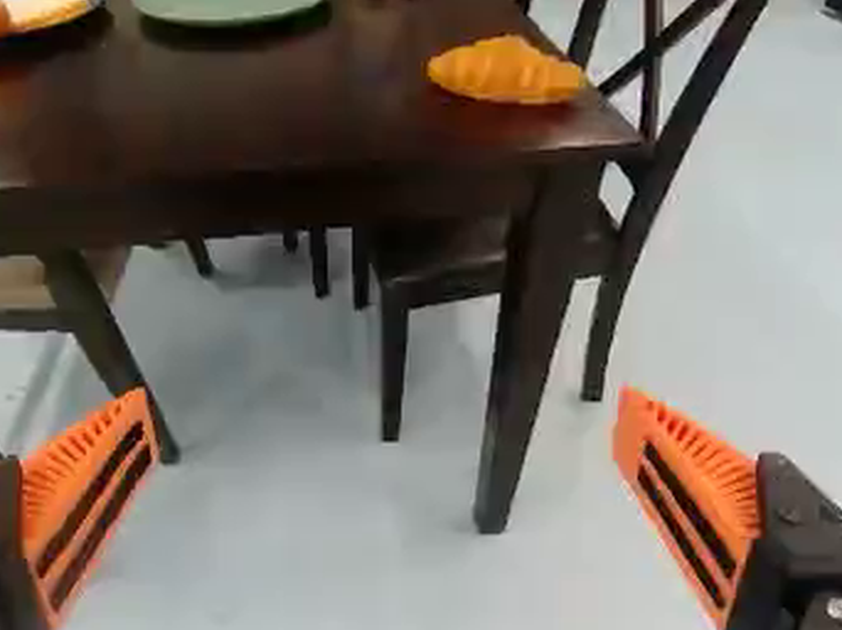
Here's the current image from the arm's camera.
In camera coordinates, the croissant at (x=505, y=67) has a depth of 51.4 centimetres.
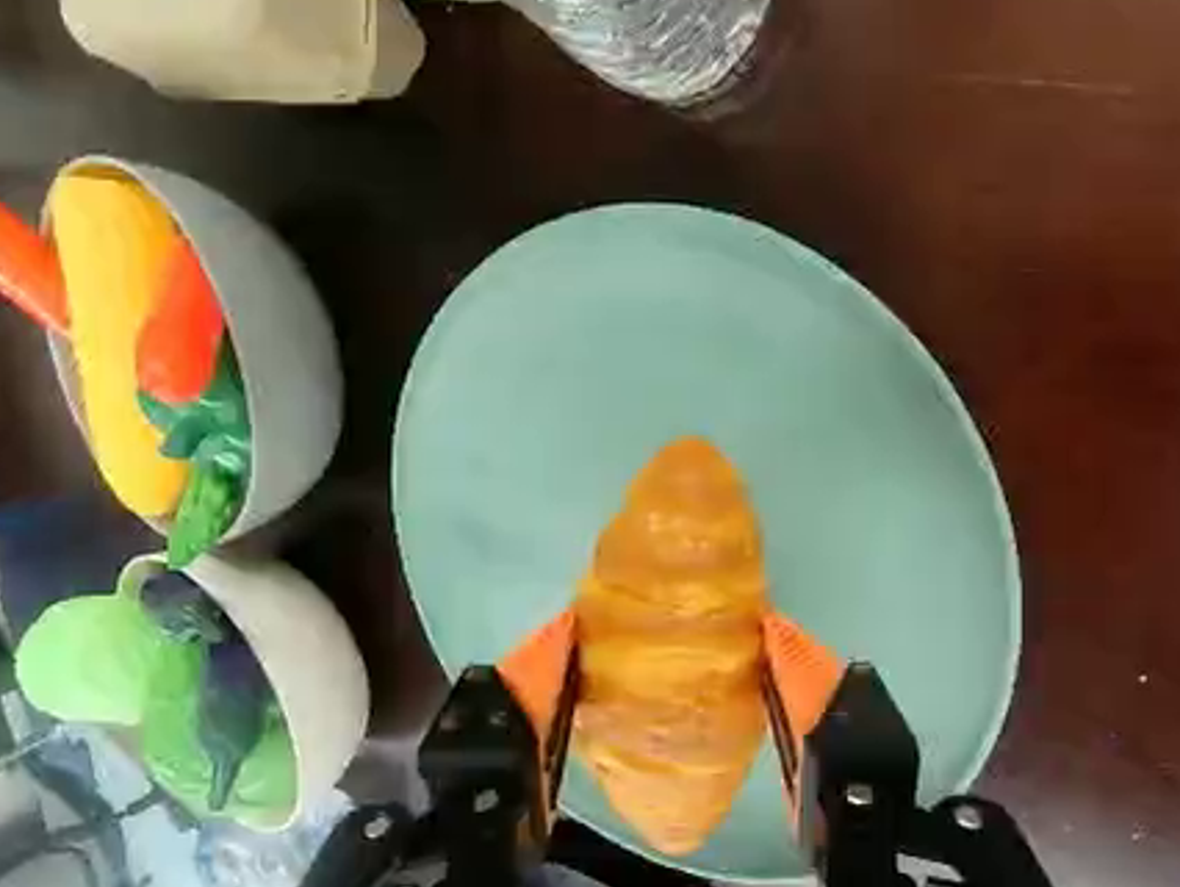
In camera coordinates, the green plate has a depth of 21.7 centimetres.
